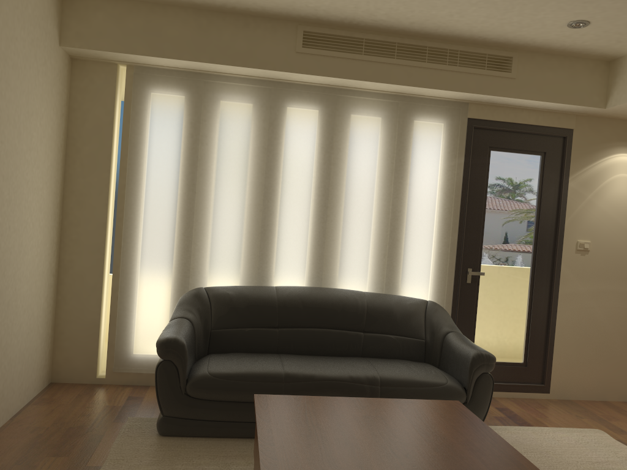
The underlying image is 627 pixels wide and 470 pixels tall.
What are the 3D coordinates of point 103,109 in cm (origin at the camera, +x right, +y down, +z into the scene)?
(-168, -101, 435)

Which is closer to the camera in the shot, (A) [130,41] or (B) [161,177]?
(A) [130,41]

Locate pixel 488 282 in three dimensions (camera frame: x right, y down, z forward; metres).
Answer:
(1.58, 0.43, 4.91)

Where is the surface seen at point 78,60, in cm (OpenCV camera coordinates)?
(-187, -138, 431)

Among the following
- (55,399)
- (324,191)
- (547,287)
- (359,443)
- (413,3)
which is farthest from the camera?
(547,287)

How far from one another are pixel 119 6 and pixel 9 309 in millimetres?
2313

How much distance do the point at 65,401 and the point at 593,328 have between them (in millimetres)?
4523

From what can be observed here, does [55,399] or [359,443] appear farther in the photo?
[55,399]

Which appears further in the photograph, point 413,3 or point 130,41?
point 130,41

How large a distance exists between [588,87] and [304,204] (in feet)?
8.49

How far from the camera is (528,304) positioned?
195 inches

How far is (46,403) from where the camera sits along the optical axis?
3.91 metres

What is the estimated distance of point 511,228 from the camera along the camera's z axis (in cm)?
492

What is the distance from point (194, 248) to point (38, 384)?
1536 mm

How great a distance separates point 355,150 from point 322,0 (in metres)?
1.27

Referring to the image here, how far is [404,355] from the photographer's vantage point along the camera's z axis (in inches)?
168

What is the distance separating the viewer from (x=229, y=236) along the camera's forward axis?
4502 millimetres

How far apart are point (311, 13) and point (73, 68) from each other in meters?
1.93

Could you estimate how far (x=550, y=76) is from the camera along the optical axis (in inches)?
178

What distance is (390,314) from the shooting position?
14.1 feet

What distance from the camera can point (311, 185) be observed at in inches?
180

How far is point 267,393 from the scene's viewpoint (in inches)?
139

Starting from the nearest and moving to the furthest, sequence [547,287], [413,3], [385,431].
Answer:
[385,431], [413,3], [547,287]
